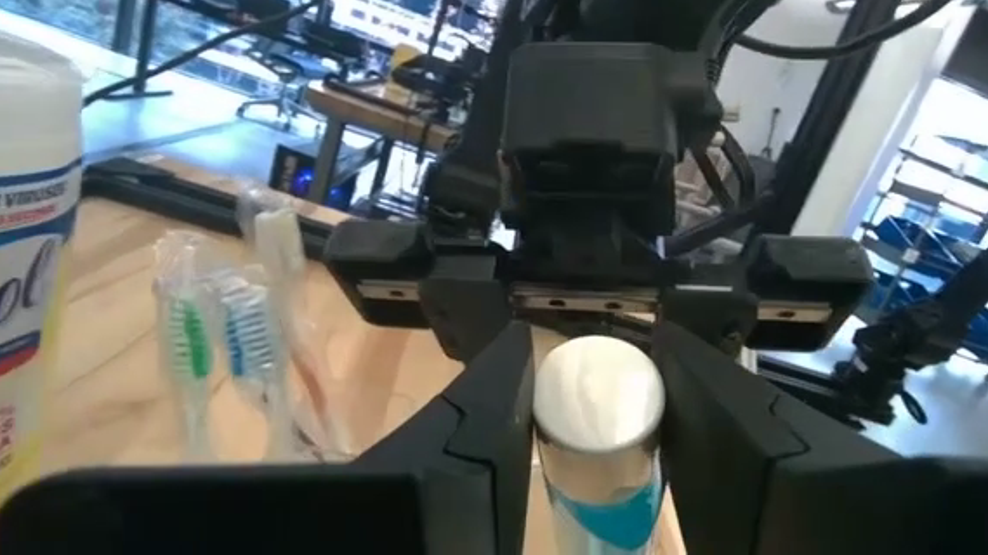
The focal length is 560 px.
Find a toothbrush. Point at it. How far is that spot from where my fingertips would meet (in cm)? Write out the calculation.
Where the fingertips would meet: at (596, 346), depth ≈ 11.0 cm
Toothbrush: at (252, 330), depth ≈ 18.4 cm
Ahead = object depth − fingertip depth = 18.4 − 11.0 = 7.4 cm
Right of the fingertips ≈ -10.6 cm
Down from the fingertips ≈ 0.8 cm
Distance = √(ahead² + right² + down²) = √(7.4² + (-10.6)² + 0.8²) = 13.0 cm
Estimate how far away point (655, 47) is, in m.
0.168
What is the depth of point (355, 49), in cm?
386.6
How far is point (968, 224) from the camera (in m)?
4.297
